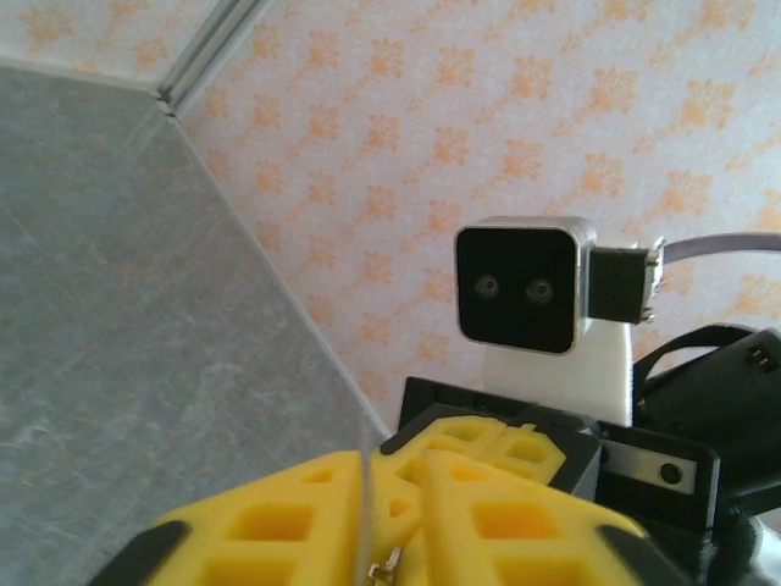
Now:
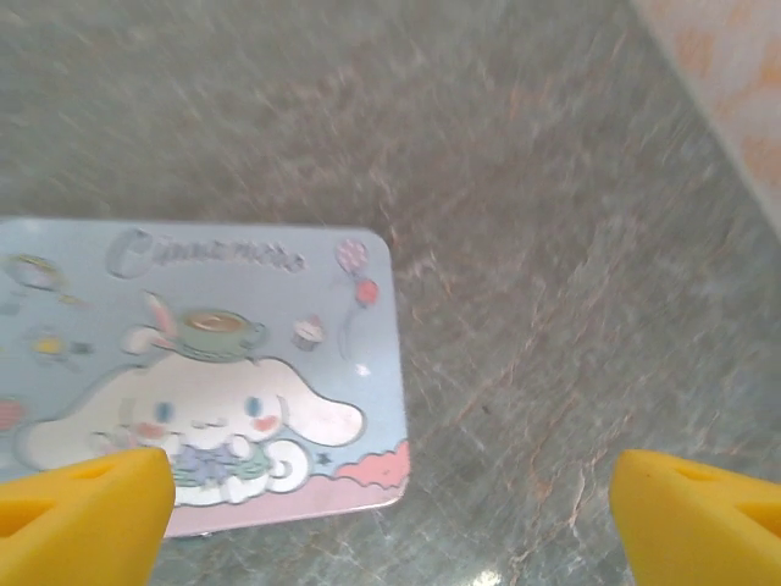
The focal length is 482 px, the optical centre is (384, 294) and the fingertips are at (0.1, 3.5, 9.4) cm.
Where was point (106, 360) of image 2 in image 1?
out of view
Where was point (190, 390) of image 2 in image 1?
out of view
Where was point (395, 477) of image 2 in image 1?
out of view
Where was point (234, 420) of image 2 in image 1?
out of view
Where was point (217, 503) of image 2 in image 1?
out of view
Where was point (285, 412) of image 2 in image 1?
out of view
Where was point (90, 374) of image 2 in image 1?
out of view
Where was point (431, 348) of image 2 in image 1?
[45, 509]
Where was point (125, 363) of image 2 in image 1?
out of view
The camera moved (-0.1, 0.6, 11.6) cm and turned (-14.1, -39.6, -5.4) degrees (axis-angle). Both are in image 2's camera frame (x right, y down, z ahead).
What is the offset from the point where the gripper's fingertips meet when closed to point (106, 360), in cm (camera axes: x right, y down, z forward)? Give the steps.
In image 1: out of view, so can't triangulate
Depth by eye: about 19.0 cm
Right of the camera: about -11.1 cm
Down from the camera: about 2.7 cm
Offset = (right, down, depth) - fingertips = (-11.1, 2.7, 19.0) - (0.1, 3.5, 9.4) = (-11.2, -0.8, 9.6) cm
Between the fingers? no
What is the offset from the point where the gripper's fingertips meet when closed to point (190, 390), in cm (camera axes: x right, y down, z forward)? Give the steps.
In image 1: out of view, so can't triangulate
Depth by eye: about 19.5 cm
Right of the camera = (x - centre x) * depth / focal length = (190 - 384) * 19.5 / 482 = -7.8 cm
Down from the camera = (y - centre y) * depth / focal length = (390 - 294) * 19.5 / 482 = 3.9 cm
Offset = (right, down, depth) - fingertips = (-7.8, 3.9, 19.5) - (0.1, 3.5, 9.4) = (-7.9, 0.4, 10.1) cm
Between the fingers? no
